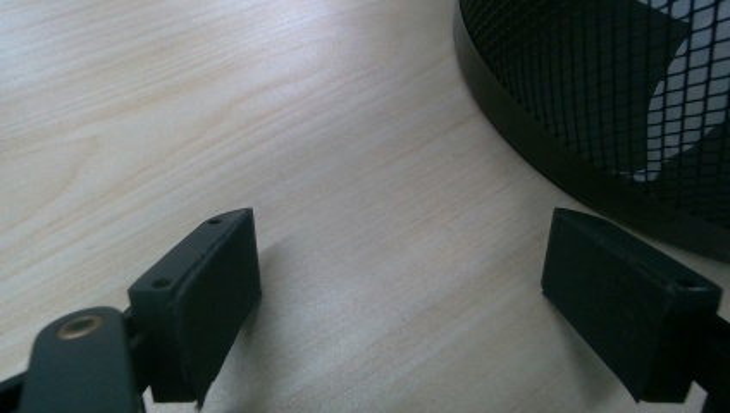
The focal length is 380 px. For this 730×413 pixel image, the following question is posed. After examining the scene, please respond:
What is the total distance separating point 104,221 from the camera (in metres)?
0.137

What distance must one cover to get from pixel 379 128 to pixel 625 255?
0.105 meters

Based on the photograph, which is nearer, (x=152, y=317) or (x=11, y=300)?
(x=152, y=317)

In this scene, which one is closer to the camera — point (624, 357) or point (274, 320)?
point (624, 357)

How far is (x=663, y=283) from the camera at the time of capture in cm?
6.4

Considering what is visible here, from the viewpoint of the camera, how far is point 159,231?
0.444 ft

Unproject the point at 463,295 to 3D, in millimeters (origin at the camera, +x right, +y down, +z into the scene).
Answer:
(33, 30, 126)

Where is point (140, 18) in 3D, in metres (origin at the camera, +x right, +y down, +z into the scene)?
(-0.115, -0.096, 0.189)

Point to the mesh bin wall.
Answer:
(603, 110)

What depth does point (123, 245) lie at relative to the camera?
0.133 meters

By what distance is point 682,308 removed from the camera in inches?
2.45

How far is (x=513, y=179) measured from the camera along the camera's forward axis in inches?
5.79

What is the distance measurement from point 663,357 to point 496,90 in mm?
110

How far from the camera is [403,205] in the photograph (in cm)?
14.1

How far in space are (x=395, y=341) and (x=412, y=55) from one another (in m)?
0.130

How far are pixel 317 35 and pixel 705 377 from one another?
185 millimetres

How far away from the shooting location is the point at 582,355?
0.372 ft

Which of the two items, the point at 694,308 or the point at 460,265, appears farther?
the point at 460,265
